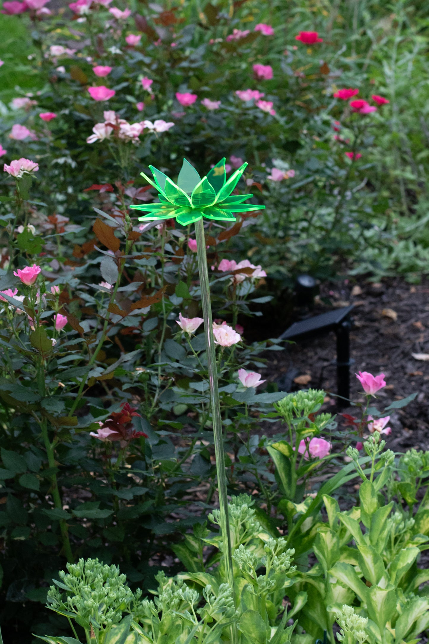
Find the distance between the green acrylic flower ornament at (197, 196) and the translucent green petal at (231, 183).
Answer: My estimate is 0.063 meters.
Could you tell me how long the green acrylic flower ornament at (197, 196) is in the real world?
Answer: Roughly 0.132 meters at its longest.
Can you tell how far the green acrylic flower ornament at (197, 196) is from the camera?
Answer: Maybe 0.943 meters.
